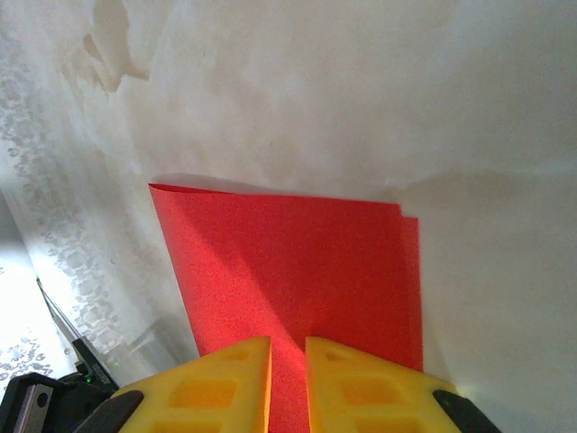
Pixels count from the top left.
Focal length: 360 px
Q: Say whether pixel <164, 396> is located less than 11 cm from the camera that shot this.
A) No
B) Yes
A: B) Yes
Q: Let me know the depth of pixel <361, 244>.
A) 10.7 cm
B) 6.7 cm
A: B) 6.7 cm
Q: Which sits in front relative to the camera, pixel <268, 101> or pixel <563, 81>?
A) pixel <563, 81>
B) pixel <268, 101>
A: A) pixel <563, 81>
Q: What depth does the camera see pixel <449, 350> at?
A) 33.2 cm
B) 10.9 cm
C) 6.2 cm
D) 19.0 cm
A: C) 6.2 cm
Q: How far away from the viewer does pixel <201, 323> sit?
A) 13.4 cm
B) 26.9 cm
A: A) 13.4 cm
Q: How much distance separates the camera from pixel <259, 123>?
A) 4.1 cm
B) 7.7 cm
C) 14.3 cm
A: B) 7.7 cm
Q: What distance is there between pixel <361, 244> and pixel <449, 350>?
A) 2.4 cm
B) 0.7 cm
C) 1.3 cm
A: A) 2.4 cm
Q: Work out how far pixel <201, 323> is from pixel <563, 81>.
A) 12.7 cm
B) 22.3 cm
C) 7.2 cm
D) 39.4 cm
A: A) 12.7 cm
